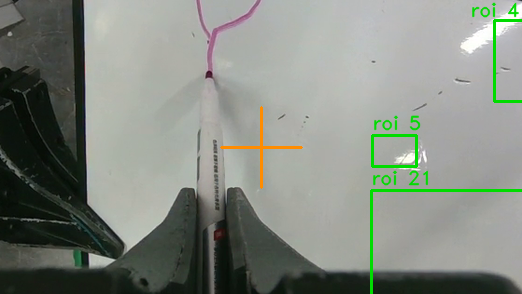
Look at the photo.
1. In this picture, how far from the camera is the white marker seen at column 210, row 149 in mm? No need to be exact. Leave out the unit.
140
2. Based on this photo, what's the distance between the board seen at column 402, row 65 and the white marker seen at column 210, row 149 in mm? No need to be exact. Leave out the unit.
84
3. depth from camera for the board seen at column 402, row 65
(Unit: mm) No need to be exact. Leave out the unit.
164
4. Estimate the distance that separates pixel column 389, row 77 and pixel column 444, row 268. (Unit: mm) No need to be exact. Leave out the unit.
108
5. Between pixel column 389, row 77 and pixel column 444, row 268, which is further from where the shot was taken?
pixel column 444, row 268
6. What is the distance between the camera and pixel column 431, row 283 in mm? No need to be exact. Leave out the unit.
35
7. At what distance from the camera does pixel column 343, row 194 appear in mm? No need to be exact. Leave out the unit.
201
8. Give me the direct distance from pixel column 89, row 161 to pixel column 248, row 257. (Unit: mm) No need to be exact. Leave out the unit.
168
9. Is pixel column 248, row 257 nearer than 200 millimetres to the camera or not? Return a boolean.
True
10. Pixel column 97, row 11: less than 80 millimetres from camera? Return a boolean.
False
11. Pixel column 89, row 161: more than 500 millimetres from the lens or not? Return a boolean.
False
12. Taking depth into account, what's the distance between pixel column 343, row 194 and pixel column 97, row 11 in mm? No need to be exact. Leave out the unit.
143
